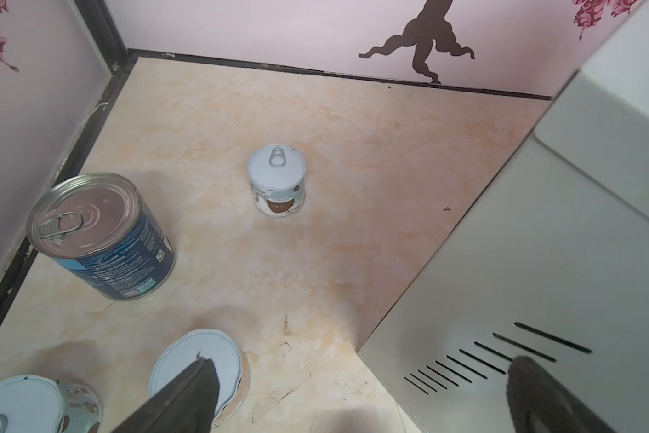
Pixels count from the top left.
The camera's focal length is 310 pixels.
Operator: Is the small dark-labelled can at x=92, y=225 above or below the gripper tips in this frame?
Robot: above
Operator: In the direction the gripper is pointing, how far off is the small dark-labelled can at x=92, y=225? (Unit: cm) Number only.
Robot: 18.3
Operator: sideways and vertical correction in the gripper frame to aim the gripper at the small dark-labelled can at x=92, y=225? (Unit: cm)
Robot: 23.9 to the left, 5.6 down
